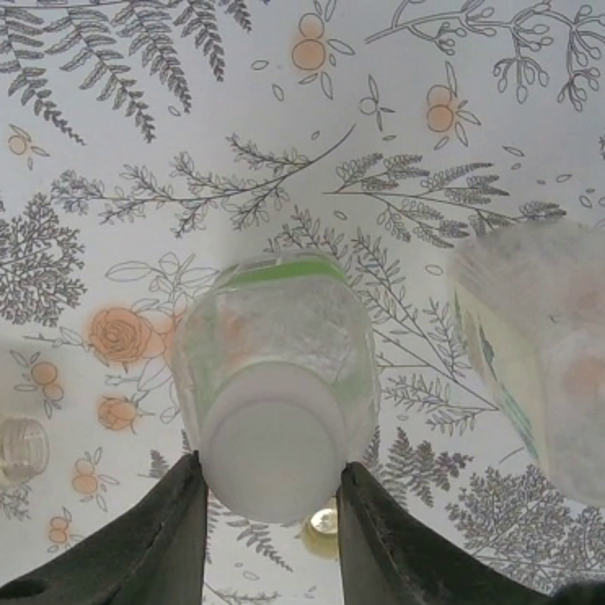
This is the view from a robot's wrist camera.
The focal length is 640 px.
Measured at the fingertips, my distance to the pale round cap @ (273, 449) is 0.6 cm.
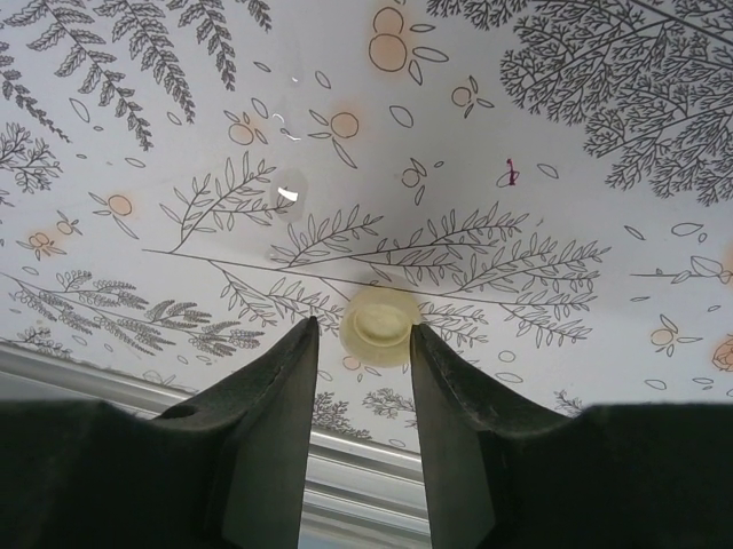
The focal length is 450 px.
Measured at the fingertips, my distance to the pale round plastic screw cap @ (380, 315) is 2.4 cm.
